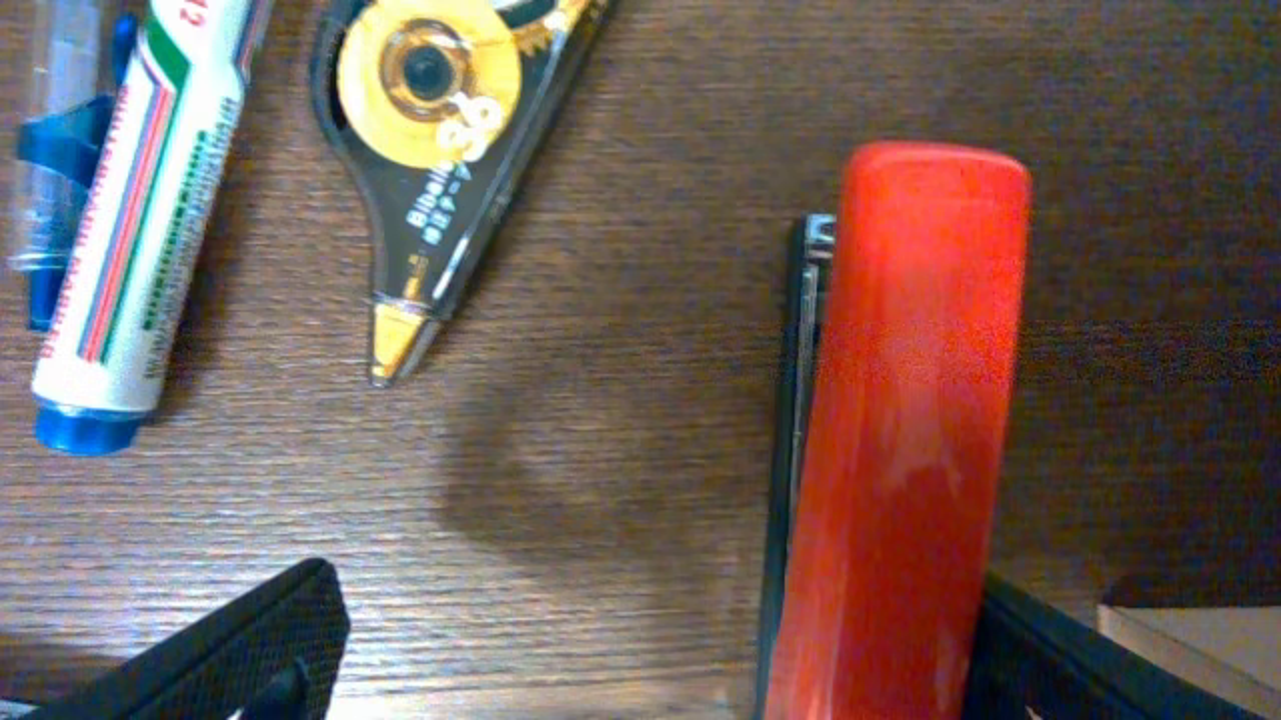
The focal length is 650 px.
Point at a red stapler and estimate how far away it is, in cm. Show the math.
Pixel: (905, 419)
Opposite edges: (807, 424), (1001, 453)
Size in pixels = √((1001 - 807)² + (453 - 424)²) = 196 px
Actual size ≈ 2.2 cm
Depth = focal length × actual size / size in pixels = 650 × 2.2 / 196 = 7.3 cm
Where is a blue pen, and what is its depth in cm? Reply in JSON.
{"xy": [43, 181], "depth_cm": 10.8}
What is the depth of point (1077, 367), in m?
0.115
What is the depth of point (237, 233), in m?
0.118
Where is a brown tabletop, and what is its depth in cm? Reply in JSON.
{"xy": [581, 461], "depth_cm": 11.7}
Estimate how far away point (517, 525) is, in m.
0.117
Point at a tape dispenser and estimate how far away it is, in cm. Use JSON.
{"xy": [451, 131], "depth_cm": 10.4}
